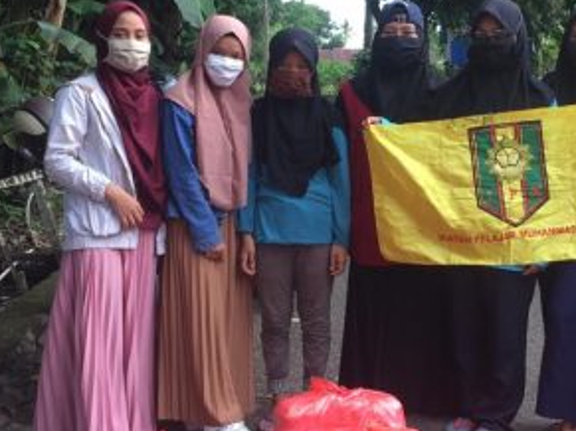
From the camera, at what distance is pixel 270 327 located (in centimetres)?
386

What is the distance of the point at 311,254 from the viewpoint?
3.73m

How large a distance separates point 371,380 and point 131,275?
1184mm

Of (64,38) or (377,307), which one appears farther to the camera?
(64,38)

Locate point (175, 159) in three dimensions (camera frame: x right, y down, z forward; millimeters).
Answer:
(-411, -208, 3431)

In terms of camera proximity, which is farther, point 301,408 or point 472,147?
point 472,147

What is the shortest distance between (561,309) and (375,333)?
0.86 m

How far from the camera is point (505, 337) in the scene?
3.54m

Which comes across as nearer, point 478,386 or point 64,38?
point 478,386

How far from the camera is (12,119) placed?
6504 millimetres

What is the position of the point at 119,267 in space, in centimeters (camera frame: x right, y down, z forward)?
(-61, 19, 346)

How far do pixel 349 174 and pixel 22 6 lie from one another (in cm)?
394

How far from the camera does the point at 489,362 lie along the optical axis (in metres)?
3.61

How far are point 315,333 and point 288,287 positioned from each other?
0.80 feet

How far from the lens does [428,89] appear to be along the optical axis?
372cm

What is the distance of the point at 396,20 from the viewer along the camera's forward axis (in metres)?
3.68

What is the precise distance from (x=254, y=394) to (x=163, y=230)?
881mm

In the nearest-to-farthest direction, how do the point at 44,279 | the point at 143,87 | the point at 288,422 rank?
the point at 288,422, the point at 143,87, the point at 44,279

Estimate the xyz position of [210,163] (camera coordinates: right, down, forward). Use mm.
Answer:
(-284, -195, 3460)

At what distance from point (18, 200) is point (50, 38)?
1.92 meters

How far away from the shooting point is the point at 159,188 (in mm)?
3485

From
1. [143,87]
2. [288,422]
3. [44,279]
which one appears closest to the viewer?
[288,422]

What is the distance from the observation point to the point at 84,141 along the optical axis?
3426 mm
